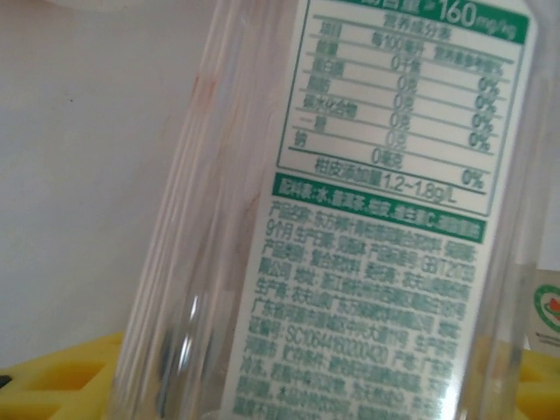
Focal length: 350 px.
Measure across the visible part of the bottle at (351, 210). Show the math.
True span ≈ 10.6 cm
Edge pixels: (160, 210), (538, 210)
Span in pixels = 538 - 160 = 378 px
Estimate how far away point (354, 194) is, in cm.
4.8
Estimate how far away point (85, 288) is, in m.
0.094
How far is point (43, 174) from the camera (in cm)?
9.7
